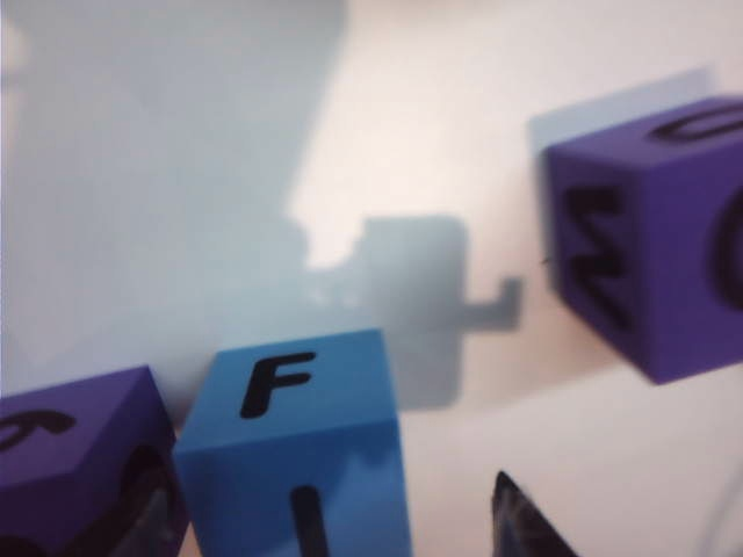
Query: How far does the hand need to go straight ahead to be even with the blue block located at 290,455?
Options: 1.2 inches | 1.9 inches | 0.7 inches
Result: 0.7 inches
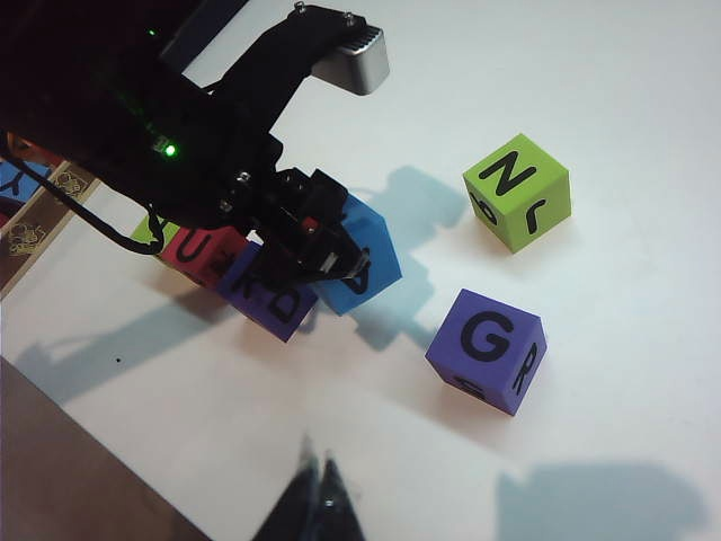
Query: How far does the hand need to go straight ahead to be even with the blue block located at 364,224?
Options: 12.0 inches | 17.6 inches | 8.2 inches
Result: 8.2 inches
